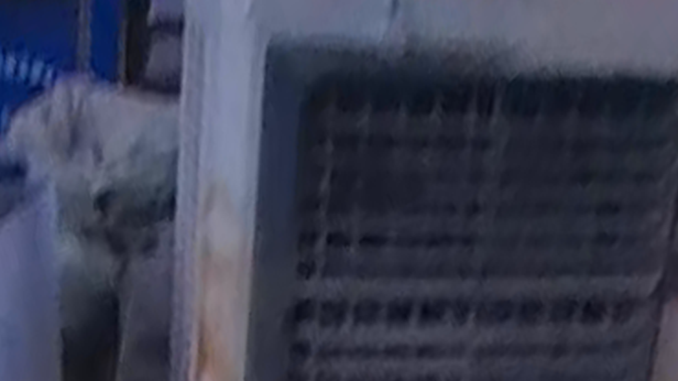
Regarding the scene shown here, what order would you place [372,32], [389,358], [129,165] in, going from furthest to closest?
[129,165], [389,358], [372,32]

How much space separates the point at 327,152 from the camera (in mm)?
1537

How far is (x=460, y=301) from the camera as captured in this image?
5.573 ft

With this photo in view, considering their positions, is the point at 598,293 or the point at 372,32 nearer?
the point at 372,32

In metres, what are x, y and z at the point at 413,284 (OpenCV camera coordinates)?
(0.096, 0.123, 1.671)

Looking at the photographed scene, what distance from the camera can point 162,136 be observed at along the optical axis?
222.5 centimetres

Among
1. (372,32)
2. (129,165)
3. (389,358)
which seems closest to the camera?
(372,32)

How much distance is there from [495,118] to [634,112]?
197 millimetres

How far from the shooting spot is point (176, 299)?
2.120 meters

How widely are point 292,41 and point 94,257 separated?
2.906ft

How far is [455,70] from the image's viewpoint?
1553 mm

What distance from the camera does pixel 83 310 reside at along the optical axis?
7.753ft

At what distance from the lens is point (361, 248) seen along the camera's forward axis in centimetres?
161.3

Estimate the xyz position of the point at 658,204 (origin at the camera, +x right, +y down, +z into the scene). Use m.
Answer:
(0.417, 0.020, 1.728)

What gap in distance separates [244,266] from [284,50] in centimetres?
42.2

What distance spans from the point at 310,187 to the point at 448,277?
9.50 inches

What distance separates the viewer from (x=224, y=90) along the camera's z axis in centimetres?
169.7

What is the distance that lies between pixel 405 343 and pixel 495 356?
0.438ft

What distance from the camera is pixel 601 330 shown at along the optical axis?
5.781ft

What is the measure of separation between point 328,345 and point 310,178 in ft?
0.794

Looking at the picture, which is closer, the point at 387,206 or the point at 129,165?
the point at 387,206

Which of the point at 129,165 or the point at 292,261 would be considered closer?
the point at 292,261

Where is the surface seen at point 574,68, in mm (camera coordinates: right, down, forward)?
(286, -148, 1618)
